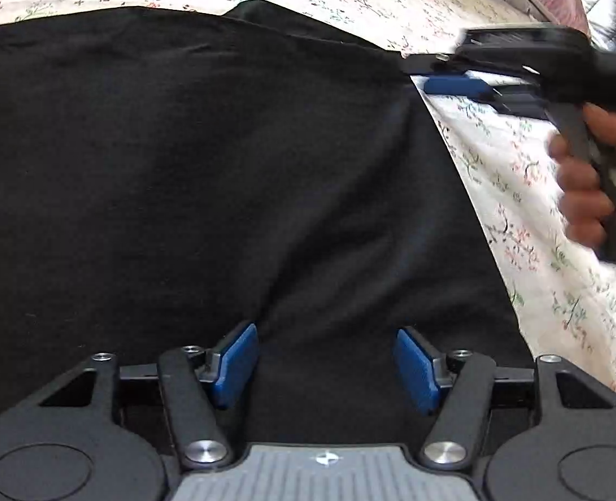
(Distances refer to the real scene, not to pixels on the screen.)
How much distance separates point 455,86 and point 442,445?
232 mm

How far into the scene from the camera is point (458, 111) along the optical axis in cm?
27.0

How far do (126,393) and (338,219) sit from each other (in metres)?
0.120

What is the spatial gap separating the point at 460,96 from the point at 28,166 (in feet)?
0.805

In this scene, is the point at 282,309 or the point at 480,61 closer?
the point at 282,309

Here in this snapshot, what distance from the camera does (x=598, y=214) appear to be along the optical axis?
0.584 feet

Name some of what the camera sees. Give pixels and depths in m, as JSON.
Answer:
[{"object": "black pants", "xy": [176, 173], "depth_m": 0.161}]

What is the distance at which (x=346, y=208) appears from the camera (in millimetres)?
185

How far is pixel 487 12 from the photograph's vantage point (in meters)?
0.517

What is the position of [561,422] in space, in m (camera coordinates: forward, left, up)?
(0.060, -0.047, -0.033)

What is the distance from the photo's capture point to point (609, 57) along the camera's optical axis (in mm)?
147

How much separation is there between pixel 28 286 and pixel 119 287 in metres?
0.035

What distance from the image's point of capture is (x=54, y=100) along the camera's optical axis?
0.149 m

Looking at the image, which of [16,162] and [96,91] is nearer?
[16,162]

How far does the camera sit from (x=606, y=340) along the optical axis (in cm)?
22.3

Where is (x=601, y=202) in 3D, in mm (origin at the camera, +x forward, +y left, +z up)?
(176, -158, 25)

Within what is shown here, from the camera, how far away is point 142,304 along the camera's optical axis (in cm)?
13.6

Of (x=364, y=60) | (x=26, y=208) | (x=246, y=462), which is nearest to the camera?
(x=246, y=462)
